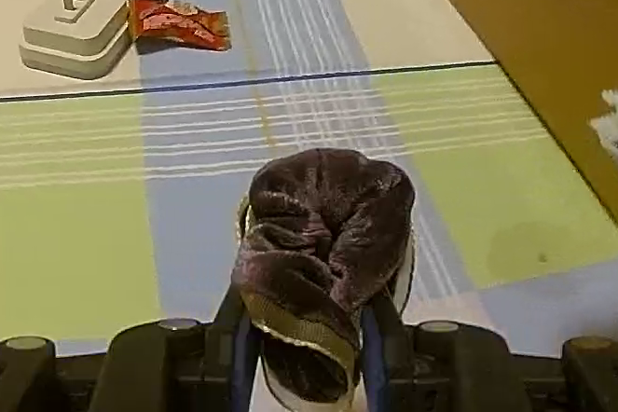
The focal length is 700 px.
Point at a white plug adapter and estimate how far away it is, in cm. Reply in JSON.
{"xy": [75, 28], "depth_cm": 40.6}
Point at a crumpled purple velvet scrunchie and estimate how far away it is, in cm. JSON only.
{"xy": [330, 242], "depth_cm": 14.2}
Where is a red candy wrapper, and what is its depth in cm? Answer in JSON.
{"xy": [181, 20], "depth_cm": 43.7}
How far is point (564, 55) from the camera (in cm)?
38.7
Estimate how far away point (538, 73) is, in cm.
41.8
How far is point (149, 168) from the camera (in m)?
0.366
